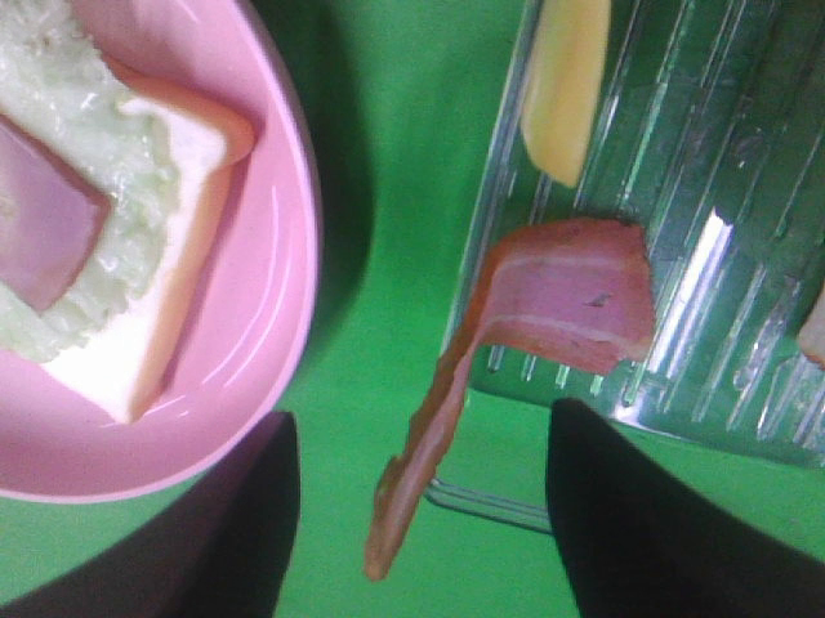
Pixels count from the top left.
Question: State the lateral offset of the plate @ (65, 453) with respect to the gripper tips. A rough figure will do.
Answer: Probably 0.12 meters to the left.

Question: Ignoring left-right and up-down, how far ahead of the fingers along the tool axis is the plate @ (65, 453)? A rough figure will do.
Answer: About 0.09 meters, forward only.

